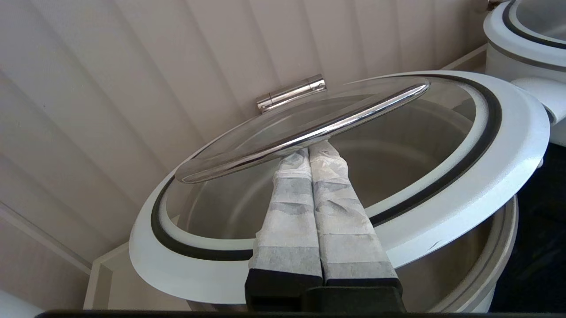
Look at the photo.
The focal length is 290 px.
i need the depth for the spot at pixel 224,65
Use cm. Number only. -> 43.1
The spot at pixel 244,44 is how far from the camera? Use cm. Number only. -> 42.6
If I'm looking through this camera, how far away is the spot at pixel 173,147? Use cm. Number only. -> 46.4
